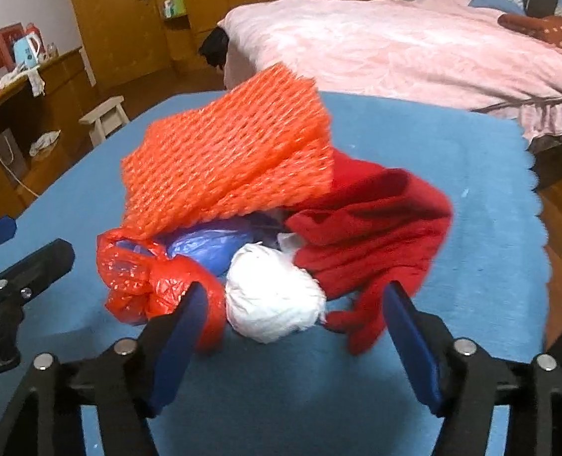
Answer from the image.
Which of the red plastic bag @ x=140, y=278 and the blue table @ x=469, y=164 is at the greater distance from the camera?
The blue table
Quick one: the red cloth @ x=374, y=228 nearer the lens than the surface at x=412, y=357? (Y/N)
N
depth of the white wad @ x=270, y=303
15.0 cm
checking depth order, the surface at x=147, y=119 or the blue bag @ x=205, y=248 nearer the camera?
The blue bag @ x=205, y=248
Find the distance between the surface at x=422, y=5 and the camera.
158.0 cm
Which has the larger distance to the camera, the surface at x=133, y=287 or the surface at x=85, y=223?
The surface at x=85, y=223
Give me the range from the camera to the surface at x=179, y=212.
16.6 cm
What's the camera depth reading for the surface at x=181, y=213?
16.7 cm
